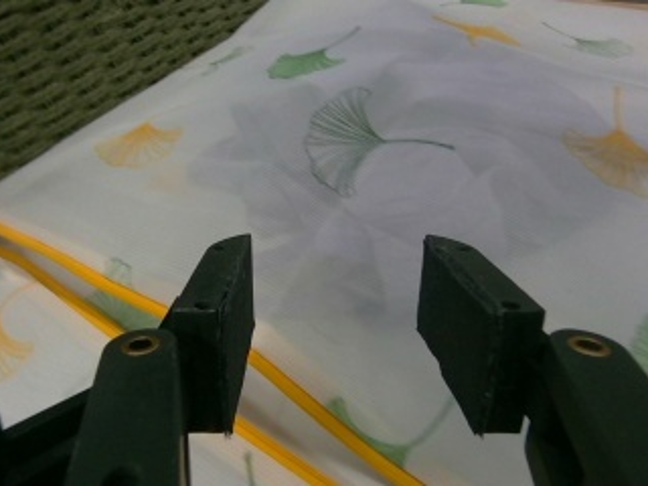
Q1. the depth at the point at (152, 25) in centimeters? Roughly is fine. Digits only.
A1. 31

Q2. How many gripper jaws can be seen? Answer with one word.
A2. Two

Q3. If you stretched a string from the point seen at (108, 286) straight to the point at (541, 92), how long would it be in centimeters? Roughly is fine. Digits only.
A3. 29

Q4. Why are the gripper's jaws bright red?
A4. The gripper's jaws are not red; they are black.

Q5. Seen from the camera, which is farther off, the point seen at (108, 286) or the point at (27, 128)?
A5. point at (27, 128)

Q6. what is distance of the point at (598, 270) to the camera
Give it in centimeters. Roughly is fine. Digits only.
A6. 20

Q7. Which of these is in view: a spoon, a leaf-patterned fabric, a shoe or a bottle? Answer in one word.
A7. Fabric

